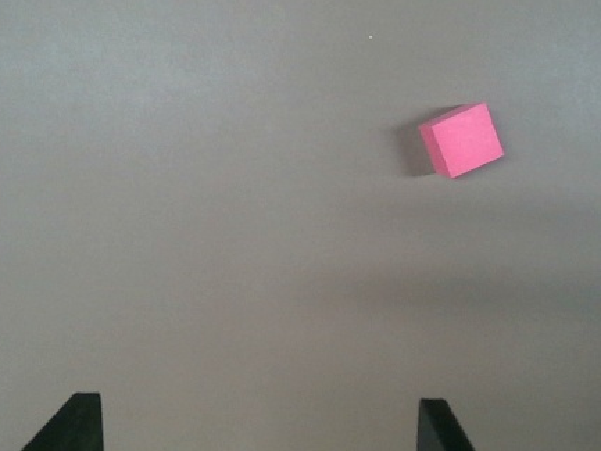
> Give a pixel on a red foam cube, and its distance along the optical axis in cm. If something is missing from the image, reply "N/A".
(462, 140), 55.7 cm
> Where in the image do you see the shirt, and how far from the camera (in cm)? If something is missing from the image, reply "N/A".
N/A
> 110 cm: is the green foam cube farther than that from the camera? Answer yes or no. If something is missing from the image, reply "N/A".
N/A
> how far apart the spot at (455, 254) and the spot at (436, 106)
17.4 cm.
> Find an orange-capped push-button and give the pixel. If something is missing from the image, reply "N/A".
N/A
